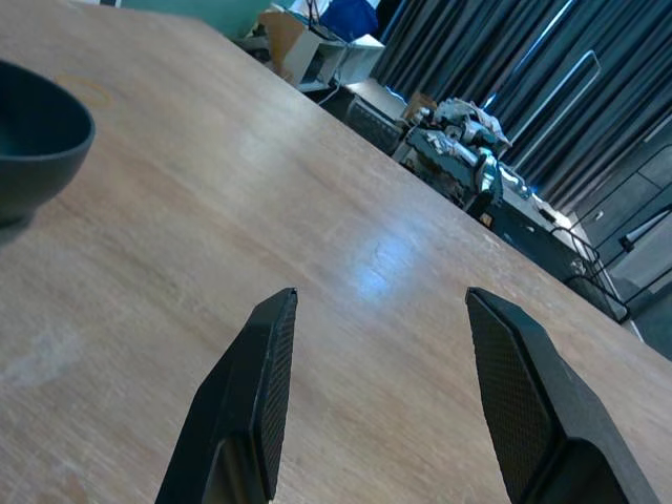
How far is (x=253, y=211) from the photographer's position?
339 mm

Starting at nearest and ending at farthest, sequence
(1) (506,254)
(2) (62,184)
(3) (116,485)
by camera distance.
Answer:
(3) (116,485), (2) (62,184), (1) (506,254)

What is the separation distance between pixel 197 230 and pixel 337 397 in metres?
0.142

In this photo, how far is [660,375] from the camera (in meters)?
0.573

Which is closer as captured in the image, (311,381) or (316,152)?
(311,381)

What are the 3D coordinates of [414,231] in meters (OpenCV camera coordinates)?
(0.088, -0.018, 0.483)

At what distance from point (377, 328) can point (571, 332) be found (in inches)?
12.98

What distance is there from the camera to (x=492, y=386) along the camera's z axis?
9.2 cm

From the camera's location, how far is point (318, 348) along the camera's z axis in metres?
0.264

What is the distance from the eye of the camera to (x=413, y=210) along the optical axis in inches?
20.99

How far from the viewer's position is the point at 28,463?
14.8cm

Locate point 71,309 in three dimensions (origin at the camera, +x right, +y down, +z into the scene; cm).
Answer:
(-12.4, 2.9, 19.8)

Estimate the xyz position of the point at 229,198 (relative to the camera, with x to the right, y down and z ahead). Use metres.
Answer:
(-0.085, -0.038, 0.334)

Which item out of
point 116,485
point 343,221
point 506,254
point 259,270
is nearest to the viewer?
point 116,485

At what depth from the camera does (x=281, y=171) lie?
419mm

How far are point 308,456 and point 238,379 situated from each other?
0.504ft

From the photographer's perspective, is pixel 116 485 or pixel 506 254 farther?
pixel 506 254

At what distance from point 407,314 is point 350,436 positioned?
0.451 ft

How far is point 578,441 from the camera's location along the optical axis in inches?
2.53

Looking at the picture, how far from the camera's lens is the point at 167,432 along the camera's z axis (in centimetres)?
18.0

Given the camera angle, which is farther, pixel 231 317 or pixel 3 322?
pixel 231 317

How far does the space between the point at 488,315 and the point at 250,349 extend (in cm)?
5.3
